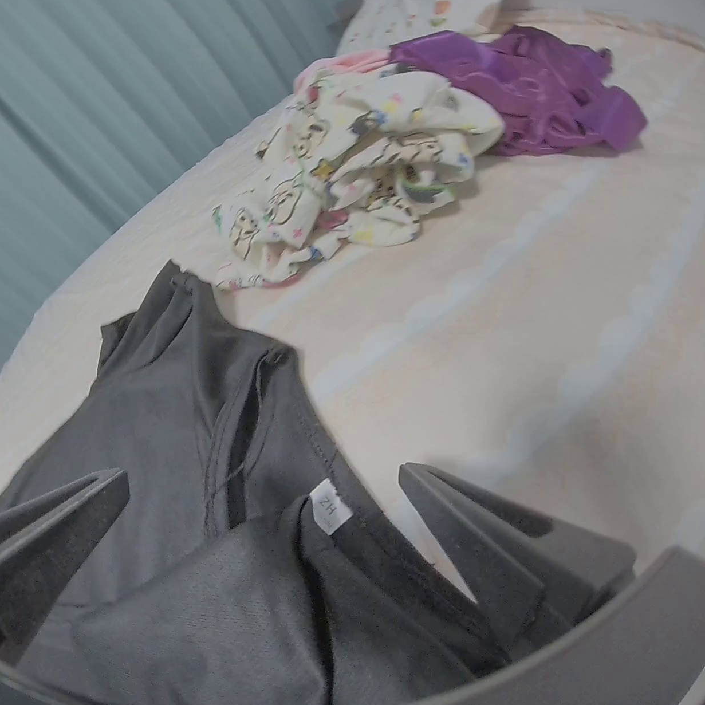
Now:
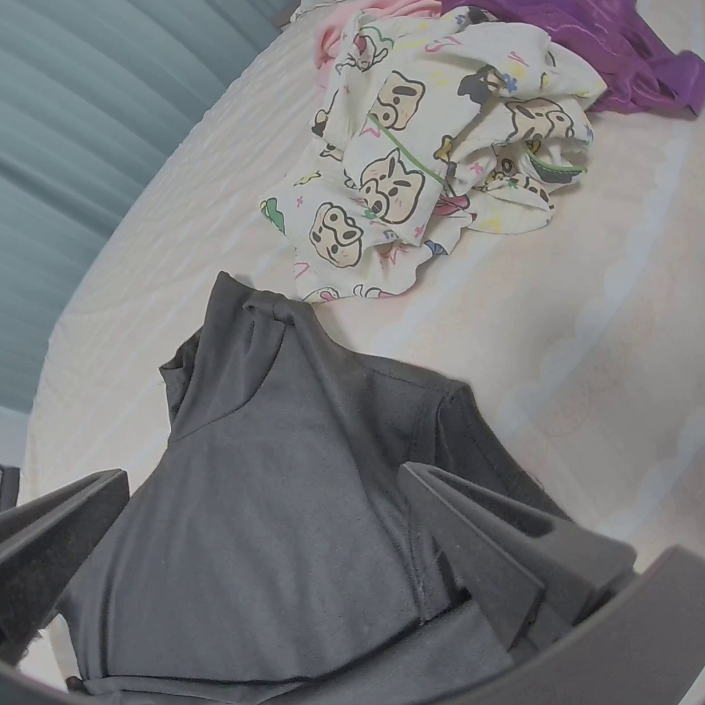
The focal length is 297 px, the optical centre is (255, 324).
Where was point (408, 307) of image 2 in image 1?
[283, 295]
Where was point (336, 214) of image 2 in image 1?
[244, 216]
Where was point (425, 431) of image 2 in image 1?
[245, 377]
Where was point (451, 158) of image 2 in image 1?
[330, 178]
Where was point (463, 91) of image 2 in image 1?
[351, 127]
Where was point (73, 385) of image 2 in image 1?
[40, 351]
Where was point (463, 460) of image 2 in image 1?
[275, 410]
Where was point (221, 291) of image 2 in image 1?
[165, 274]
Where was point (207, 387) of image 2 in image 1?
[131, 347]
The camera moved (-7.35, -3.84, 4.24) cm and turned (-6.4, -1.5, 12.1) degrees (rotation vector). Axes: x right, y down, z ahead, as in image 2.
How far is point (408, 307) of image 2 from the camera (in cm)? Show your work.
Same point in image 1: (283, 295)
Lens distortion: too large to triangulate
Estimated depth ≈ 16.9 cm
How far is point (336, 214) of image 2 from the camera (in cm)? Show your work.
Same point in image 1: (244, 216)
Lens distortion: small
With the camera's turn undone = (244, 216) rotated by (6.4, 1.5, -12.1) degrees = (224, 181)
Parallax in x = 224 - 336 = -112 px
Pixels from centre = 224 - 255 = -31 px
Depth = (focal length × move right - pixels from centre × move ahead) / parallax = (297 × (-7.35) - (-31) × 4.24) / (-112) = (-2182.95 - (-131.44)) / (-112) = -2051.51 / (-112) = 18.3 cm
